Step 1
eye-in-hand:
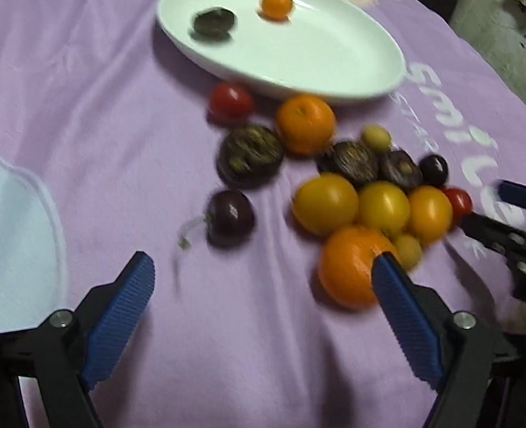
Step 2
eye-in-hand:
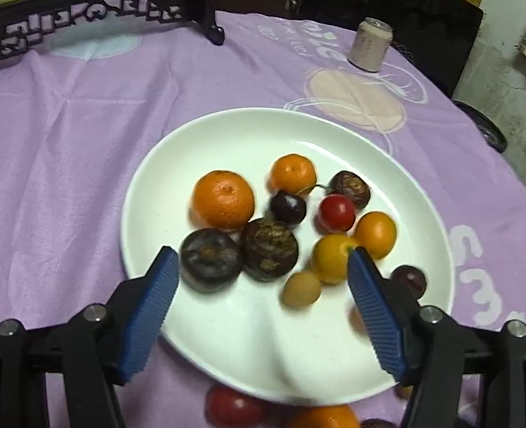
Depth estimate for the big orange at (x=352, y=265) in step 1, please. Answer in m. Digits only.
0.147
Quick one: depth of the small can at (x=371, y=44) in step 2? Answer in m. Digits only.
0.471
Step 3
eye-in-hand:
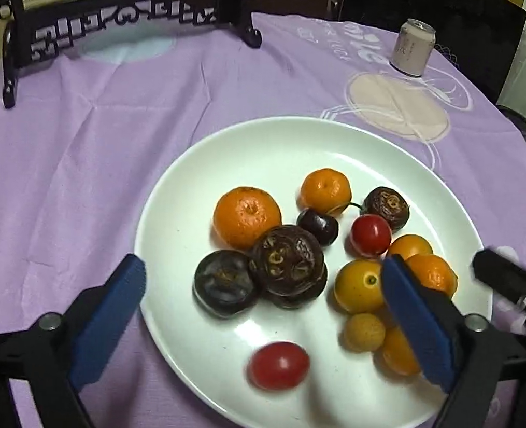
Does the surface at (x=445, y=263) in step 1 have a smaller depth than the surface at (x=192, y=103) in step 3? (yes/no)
yes
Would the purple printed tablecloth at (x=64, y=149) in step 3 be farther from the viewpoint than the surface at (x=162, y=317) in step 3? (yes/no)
yes
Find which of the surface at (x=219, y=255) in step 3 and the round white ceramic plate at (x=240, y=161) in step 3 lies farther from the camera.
round white ceramic plate at (x=240, y=161) in step 3
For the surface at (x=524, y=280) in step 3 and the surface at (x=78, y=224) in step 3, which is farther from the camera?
surface at (x=78, y=224) in step 3
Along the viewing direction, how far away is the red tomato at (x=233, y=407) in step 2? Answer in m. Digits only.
0.146
